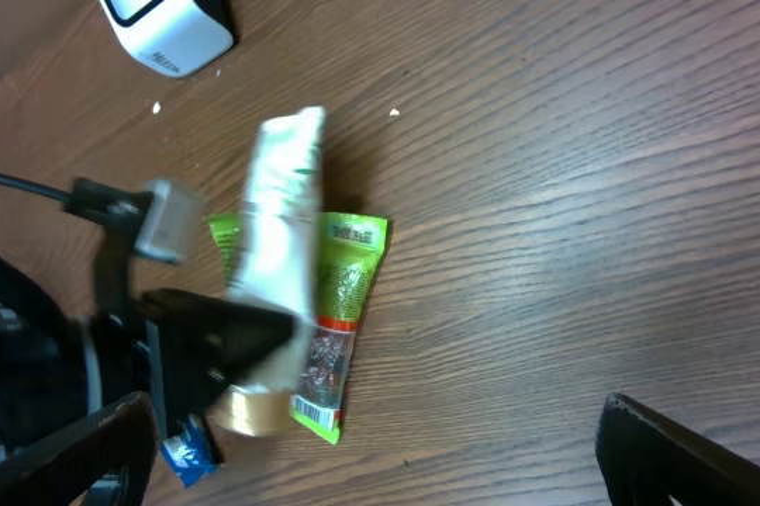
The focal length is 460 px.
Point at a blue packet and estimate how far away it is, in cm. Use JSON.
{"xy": [186, 450], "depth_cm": 42.9}
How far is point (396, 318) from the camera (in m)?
0.35
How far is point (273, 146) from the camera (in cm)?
31.2
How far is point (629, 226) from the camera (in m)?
0.28
